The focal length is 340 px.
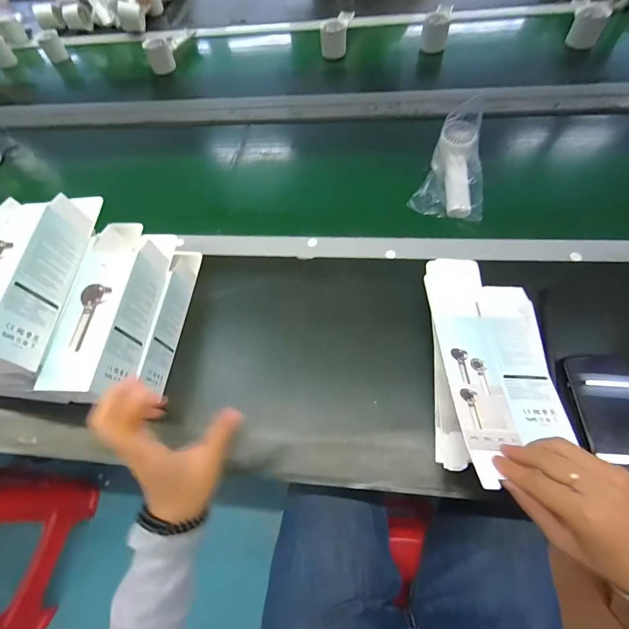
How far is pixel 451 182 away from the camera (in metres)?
0.54

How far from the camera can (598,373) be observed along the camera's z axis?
39.3cm

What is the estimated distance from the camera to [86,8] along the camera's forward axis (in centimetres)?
96.1

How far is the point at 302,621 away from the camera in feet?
1.35

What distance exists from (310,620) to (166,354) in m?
0.37

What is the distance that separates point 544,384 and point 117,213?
791 millimetres

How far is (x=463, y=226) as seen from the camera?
0.53 metres

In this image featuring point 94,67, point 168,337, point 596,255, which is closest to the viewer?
point 168,337

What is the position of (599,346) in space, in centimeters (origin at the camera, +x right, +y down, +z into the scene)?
(35.9, 4.0, 42.6)

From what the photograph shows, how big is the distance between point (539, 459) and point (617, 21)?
114.0cm

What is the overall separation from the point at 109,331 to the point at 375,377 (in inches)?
12.39

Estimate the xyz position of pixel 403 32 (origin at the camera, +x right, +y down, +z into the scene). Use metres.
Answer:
(0.311, -0.988, 1.188)

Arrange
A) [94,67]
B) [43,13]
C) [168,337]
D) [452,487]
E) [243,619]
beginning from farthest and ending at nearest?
1. [94,67]
2. [43,13]
3. [243,619]
4. [168,337]
5. [452,487]

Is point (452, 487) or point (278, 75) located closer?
point (452, 487)

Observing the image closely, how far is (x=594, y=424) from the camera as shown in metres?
0.37

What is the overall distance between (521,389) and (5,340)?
0.50 metres

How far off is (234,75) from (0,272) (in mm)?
903

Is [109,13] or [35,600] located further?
[109,13]

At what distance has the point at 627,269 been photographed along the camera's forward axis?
1.522 feet

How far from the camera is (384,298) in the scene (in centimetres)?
44.8

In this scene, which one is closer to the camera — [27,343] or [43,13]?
[27,343]

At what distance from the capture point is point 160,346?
422mm

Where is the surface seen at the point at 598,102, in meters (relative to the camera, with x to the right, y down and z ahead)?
(0.525, -0.392, 0.626)
